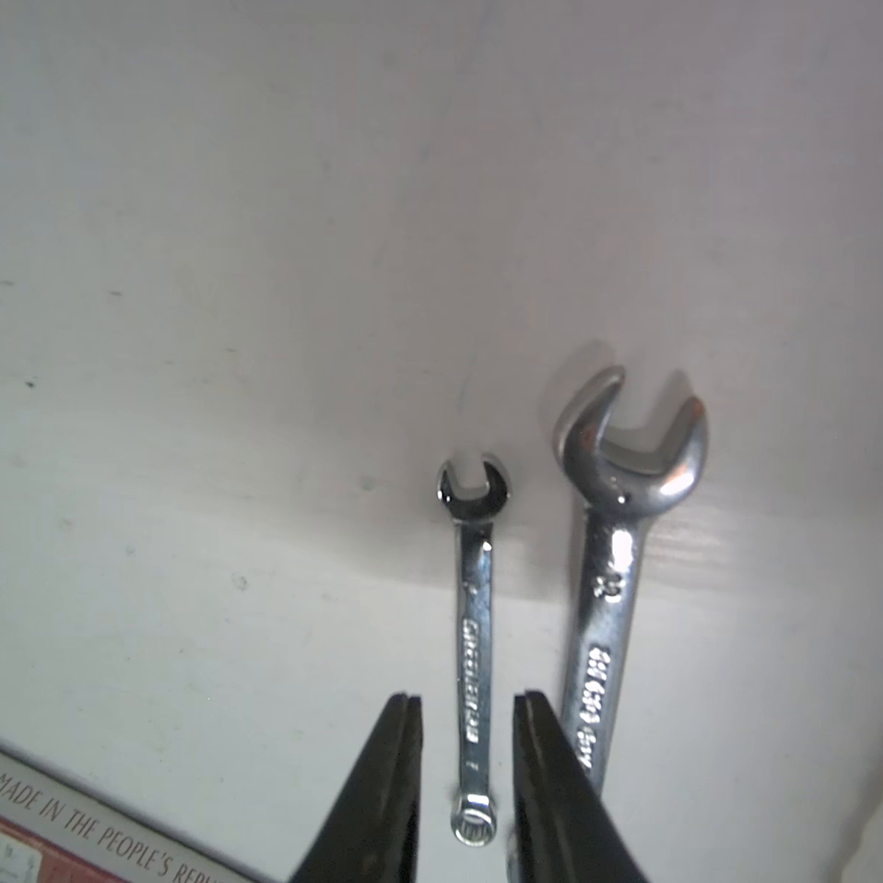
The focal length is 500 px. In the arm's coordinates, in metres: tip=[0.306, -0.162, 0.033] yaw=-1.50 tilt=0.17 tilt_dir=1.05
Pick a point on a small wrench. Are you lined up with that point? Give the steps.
Small wrench: at (476, 633)
Where the gripper would land: (485, 627)
Gap right in the image: about -0.002 m
Gap up in the image: about -0.002 m
Image right, in the arm's axes = (cos(yaw), sin(yaw)) = (cos(-1.50), sin(-1.50)) = (0.071, -0.997)
Image up, in the arm's axes = (-sin(yaw), cos(yaw)) = (0.997, 0.071)
Move = gap right * image right + gap up * image up = -0.002 * (0.071, -0.997) + (-0.002) * (0.997, 0.071) = (-0.002, 0.002) m
Target = tip + move = (0.306, -0.162) + (-0.002, 0.002) = (0.304, -0.160) m
Length of the move = sqrt((-0.002)^2 + 0.002^2) = 0.003 m
Lined up (within 0.02 m)? 0.003 < 0.02, so yes
